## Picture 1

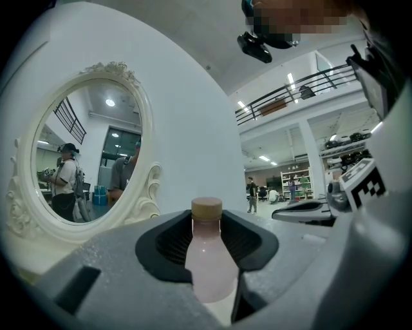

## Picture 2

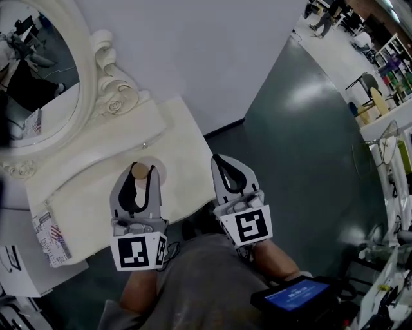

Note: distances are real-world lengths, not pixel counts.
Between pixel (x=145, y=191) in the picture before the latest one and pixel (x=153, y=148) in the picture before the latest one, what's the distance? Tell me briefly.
Close to 0.16 m.
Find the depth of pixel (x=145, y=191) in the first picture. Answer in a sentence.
Its depth is about 0.29 m.
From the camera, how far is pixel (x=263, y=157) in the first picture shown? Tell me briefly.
About 4.37 m from the camera.
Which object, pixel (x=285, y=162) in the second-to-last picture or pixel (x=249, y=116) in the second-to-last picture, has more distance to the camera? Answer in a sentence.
Pixel (x=285, y=162) in the second-to-last picture is deeper.
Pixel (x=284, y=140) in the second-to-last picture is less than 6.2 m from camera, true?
Yep
